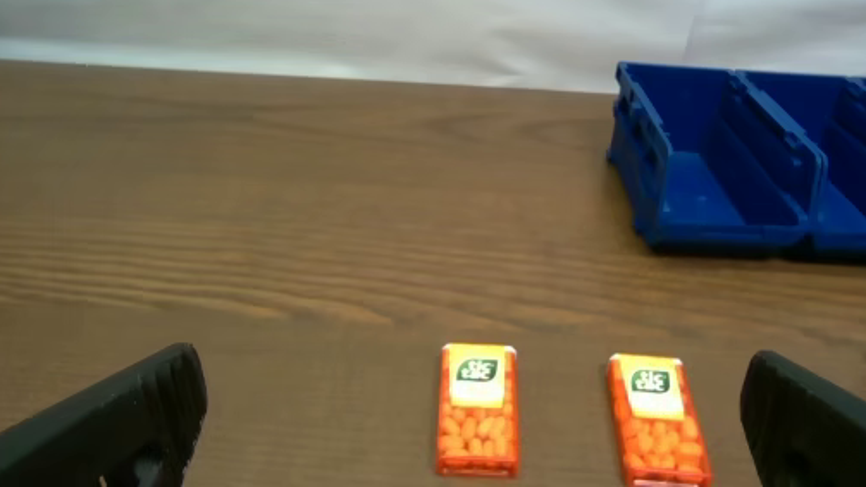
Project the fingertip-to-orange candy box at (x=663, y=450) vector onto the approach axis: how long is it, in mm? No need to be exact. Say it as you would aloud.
one hundred seven millimetres
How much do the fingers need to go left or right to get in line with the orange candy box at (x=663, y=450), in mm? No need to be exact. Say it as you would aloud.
right eighty-six millimetres
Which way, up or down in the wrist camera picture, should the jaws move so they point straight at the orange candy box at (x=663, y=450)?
down
